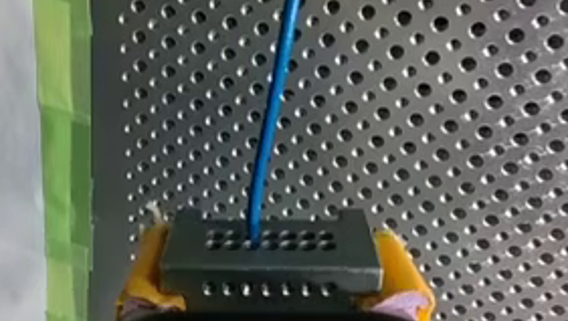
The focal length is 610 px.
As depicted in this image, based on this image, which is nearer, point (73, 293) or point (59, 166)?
point (59, 166)

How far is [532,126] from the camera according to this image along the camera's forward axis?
1.175 ft

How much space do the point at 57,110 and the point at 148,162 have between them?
0.075m

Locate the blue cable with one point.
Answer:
(281, 73)

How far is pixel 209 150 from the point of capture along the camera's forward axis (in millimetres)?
421

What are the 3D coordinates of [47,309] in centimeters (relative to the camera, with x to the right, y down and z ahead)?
(-21.9, 13.8, 55.7)

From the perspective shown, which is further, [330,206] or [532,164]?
[330,206]

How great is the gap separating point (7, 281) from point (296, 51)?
367 mm

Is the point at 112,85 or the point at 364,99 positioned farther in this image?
the point at 112,85

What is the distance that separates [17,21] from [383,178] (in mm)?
266

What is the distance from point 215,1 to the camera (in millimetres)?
365

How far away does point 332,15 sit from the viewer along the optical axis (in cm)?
35.2

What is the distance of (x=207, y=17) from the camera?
370 millimetres

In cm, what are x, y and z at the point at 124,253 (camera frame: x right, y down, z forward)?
(-13.0, 7.6, 49.3)

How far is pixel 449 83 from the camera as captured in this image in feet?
1.171

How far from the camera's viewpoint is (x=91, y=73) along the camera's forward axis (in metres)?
0.411

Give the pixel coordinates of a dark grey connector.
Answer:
[271, 255]

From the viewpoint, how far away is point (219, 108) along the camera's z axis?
0.401m

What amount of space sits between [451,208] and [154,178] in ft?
0.689
